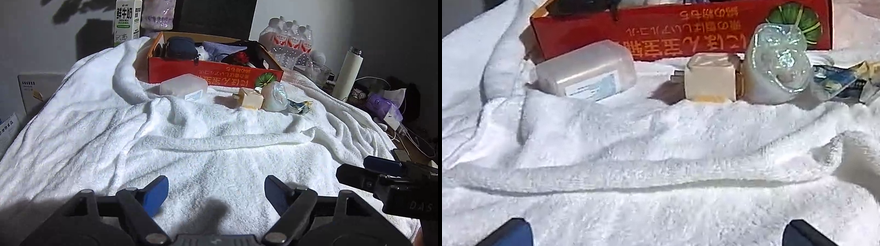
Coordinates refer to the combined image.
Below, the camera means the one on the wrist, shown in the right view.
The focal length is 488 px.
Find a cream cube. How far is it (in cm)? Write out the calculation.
Pixel: (710, 79)
Endpoints: (683, 76), (736, 78)
Size in pixels = √((736 - 683)² + (78 - 76)²) = 53 px
True size ≈ 4.3 cm
Depth = focal length · true size / size in pixels = 488 · 4.3 / 53 = 39.6 cm
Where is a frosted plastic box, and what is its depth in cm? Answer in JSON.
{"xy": [587, 69], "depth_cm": 45.1}
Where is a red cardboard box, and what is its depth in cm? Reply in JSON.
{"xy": [685, 27], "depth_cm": 47.7}
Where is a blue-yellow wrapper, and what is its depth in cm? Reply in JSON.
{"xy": [848, 79], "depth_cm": 34.2}
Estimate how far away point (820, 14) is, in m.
0.431
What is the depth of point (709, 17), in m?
0.462
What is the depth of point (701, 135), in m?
0.364
